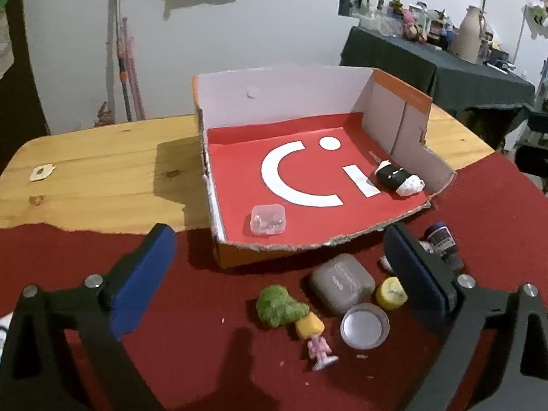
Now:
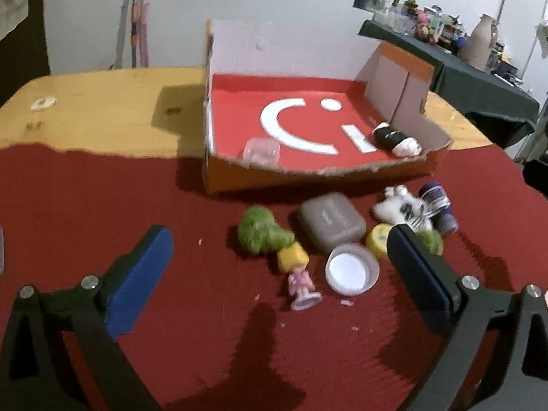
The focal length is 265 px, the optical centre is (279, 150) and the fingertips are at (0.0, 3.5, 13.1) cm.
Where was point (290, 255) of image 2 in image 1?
[307, 326]
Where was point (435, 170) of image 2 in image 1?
[440, 203]
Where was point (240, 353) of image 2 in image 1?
[274, 408]
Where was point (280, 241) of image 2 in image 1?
[296, 314]
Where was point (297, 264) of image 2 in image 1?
[314, 332]
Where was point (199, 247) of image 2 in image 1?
[222, 325]
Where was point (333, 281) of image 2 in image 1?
[348, 339]
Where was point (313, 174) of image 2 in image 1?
[321, 246]
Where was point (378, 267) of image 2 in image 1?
[388, 319]
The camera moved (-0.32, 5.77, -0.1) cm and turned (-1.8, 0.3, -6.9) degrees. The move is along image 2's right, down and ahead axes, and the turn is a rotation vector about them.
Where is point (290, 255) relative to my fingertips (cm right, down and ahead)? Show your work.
Same point in image 1: (307, 326)
Lens distortion: too large to triangulate
Depth by eye ≈ 17.8 cm
Right of the camera ≈ 0.8 cm
Down from the camera ≈ 7.4 cm
Offset = (right, down, depth) - fingertips = (0.8, 7.4, 17.8) - (0.0, 3.5, 13.1) = (0.8, 3.9, 4.7) cm
Would closing now pinch that exact spot? no
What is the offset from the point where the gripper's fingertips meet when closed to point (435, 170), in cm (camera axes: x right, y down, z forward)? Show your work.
Same point in image 1: (440, 203)
Lens distortion: too large to triangulate
Depth by eye ≈ 30.5 cm
Right of the camera ≈ 20.6 cm
Down from the camera ≈ 2.6 cm
Offset = (right, down, depth) - fingertips = (20.6, 2.6, 30.5) - (0.0, 3.5, 13.1) = (20.6, -0.9, 17.4) cm
Would closing now pinch that exact spot? no
